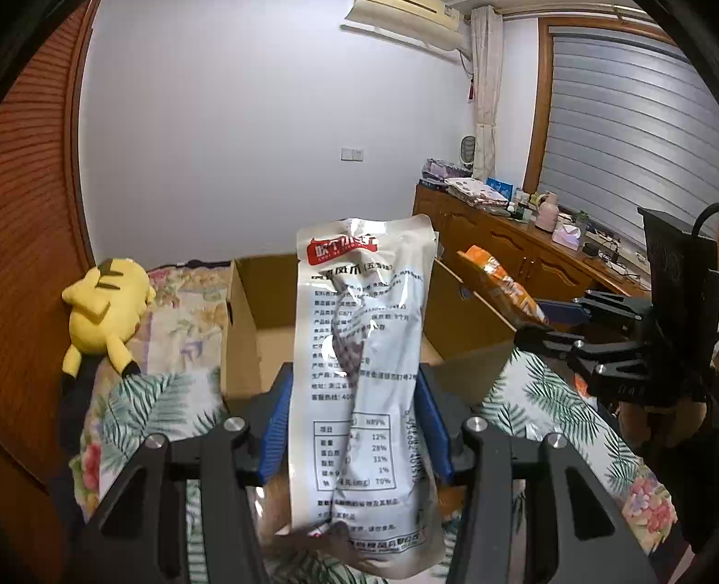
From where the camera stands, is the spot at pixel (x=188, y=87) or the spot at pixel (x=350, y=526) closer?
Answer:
Of the spot at pixel (x=350, y=526) and the spot at pixel (x=188, y=87), the one nearer the lens is the spot at pixel (x=350, y=526).
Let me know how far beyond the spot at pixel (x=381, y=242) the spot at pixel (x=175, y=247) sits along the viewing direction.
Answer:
Measured from the camera, the spot at pixel (x=175, y=247) sits behind the spot at pixel (x=381, y=242) by 1520 mm.
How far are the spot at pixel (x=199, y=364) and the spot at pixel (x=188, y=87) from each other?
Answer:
Measured point to point, the spot at pixel (x=199, y=364) and the spot at pixel (x=188, y=87) are 1643 mm apart.
